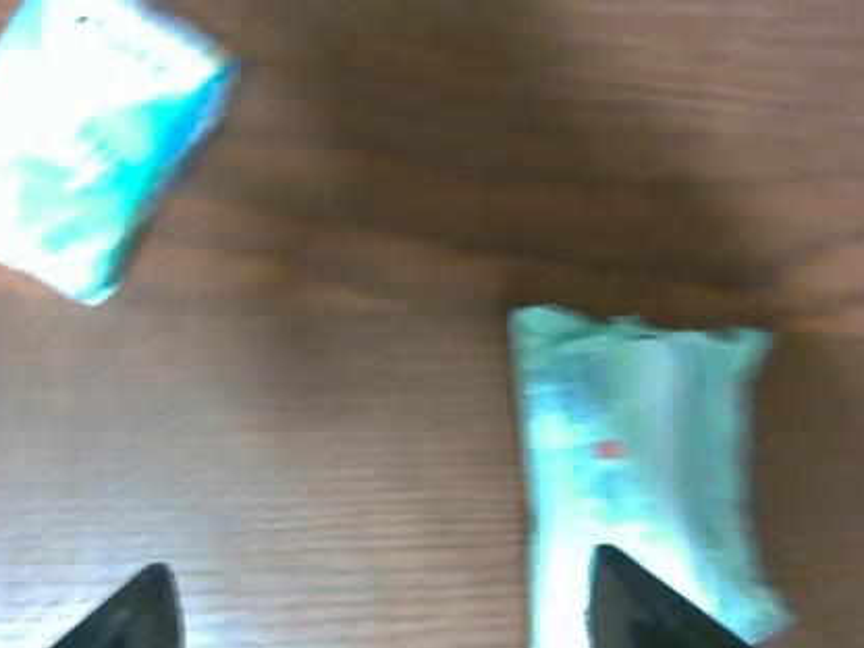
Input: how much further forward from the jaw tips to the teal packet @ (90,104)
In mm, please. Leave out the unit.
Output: 107
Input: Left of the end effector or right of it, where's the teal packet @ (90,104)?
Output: left
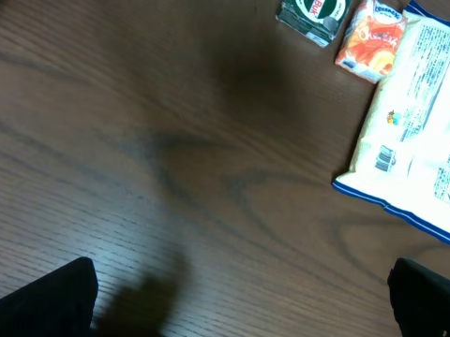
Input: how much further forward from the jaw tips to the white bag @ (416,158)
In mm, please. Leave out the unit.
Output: 199
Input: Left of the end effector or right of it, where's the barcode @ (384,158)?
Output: right
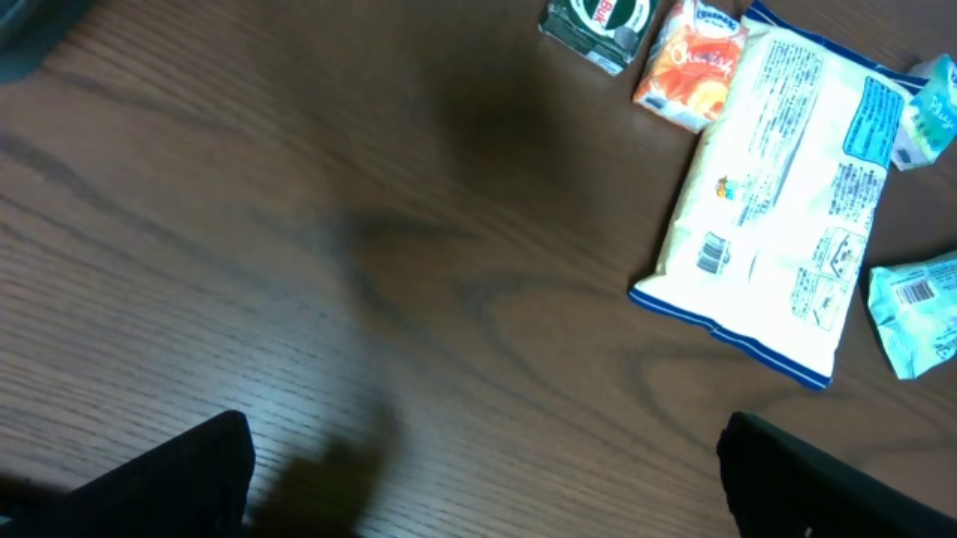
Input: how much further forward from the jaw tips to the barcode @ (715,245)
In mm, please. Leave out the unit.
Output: 202
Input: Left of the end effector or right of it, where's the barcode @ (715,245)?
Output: right
